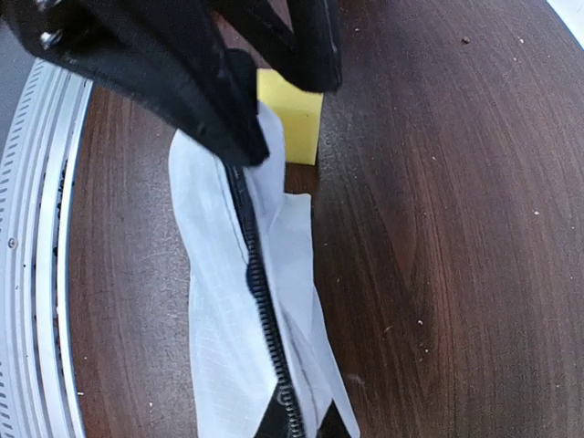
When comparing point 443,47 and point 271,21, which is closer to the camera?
point 271,21

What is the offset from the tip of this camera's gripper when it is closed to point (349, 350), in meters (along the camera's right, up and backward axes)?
(0.034, -0.036, -0.102)

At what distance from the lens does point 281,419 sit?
64 mm

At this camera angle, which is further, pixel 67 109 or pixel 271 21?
pixel 67 109

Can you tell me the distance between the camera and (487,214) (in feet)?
0.723

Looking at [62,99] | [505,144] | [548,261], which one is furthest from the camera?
[62,99]

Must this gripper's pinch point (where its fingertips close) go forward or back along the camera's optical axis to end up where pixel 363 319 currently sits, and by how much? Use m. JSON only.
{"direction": "forward", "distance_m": 0.108}

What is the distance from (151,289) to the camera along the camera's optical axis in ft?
0.677

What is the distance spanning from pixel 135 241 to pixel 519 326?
1.025 ft

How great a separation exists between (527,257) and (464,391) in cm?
12.1

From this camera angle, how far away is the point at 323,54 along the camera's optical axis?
0.081m

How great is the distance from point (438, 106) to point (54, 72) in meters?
0.438

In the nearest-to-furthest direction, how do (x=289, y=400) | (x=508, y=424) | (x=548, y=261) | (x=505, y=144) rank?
(x=289, y=400) → (x=508, y=424) → (x=548, y=261) → (x=505, y=144)

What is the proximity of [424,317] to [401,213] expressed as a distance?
0.257 ft

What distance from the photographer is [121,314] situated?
0.201 m

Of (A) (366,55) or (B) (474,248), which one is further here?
(A) (366,55)

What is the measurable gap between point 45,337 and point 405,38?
450mm

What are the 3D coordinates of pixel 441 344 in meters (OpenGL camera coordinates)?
(0.104, -0.092, -0.193)

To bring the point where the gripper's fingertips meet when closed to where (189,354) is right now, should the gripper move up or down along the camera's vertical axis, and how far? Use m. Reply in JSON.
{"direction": "down", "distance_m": 0.042}

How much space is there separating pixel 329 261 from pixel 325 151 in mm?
85

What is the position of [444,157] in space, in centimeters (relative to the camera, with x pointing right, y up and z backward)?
(12.3, 4.9, -23.5)

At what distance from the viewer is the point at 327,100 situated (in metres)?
0.251

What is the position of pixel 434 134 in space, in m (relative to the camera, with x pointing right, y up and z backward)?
(0.118, 0.070, -0.241)

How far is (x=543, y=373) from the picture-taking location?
7.10 inches

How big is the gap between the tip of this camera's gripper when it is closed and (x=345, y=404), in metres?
0.120

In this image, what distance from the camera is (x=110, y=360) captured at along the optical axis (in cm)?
19.0

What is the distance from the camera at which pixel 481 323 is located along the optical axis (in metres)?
0.196
